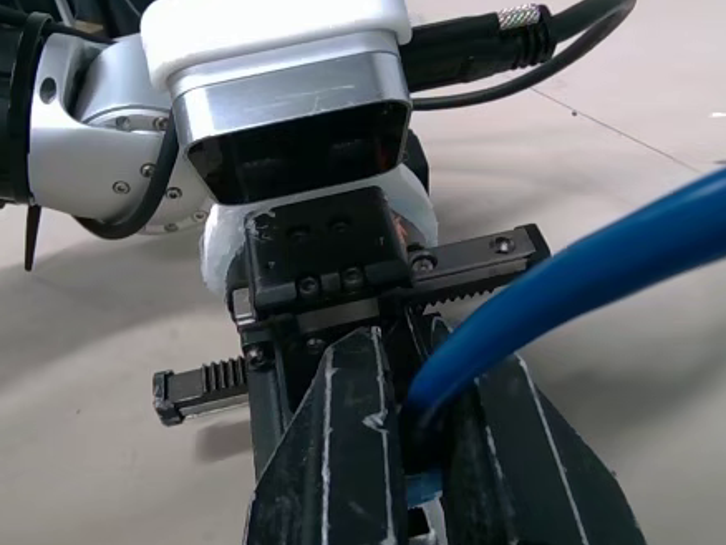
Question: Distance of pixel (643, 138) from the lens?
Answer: approximately 31.2 centimeters

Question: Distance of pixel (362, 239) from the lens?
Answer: approximately 14.6 centimeters

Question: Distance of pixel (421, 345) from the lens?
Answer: approximately 14.1 centimeters

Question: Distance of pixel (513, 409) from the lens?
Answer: approximately 7.1 centimeters

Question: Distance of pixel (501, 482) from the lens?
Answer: approximately 6.3 centimeters

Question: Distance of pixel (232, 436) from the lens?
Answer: approximately 19.3 centimeters

